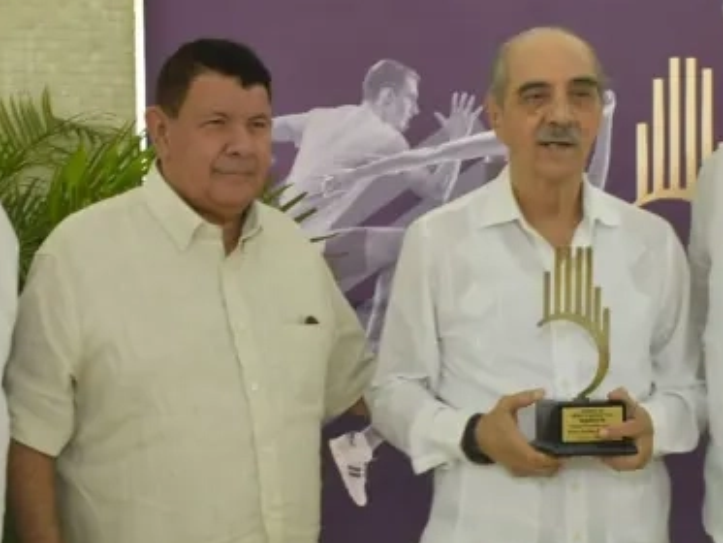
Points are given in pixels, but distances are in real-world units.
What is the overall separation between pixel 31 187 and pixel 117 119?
2.06ft

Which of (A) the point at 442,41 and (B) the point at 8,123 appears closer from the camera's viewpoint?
(B) the point at 8,123

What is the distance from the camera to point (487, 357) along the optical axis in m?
2.15

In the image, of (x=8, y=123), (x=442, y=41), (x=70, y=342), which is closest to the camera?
(x=70, y=342)

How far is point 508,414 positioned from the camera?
1988 millimetres

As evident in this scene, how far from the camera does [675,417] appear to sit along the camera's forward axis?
7.04ft

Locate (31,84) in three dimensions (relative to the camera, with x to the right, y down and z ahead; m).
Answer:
(-0.85, -0.48, 3.17)

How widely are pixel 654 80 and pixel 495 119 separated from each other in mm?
1415

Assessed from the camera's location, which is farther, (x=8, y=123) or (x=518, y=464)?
(x=8, y=123)

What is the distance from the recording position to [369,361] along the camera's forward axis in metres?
2.34

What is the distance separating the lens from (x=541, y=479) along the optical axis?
209 centimetres

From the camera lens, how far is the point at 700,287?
2309 millimetres

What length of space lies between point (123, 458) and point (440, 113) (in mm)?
1788

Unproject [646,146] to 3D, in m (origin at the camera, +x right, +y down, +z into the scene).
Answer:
(0.81, -0.35, 3.50)

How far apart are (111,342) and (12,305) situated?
0.17 meters

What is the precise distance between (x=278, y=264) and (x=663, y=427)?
0.73 meters

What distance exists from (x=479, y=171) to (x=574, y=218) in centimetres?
124

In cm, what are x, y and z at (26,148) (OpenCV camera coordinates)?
(-75, -27, 274)

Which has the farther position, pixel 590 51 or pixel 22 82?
pixel 22 82

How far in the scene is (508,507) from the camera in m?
2.09

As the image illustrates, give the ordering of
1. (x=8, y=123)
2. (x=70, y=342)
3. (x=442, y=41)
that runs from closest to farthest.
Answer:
(x=70, y=342) < (x=8, y=123) < (x=442, y=41)

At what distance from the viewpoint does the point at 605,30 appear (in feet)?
11.5

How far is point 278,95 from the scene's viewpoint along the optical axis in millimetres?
3373
